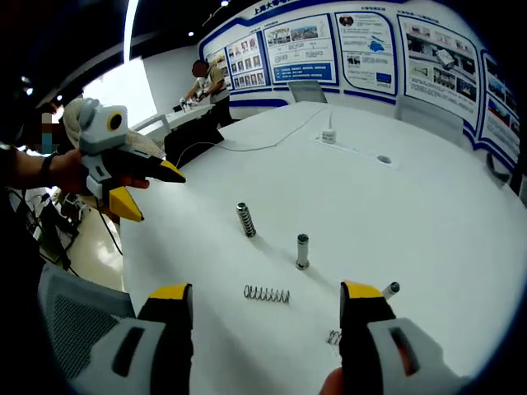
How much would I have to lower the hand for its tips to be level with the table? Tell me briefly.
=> The drop is 2.8 inches.
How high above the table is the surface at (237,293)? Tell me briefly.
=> Its height is 0.0 inches.
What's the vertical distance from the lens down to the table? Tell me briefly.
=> The camera is at 7.9 inches.
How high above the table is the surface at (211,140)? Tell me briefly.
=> It's 0.8 inches up.
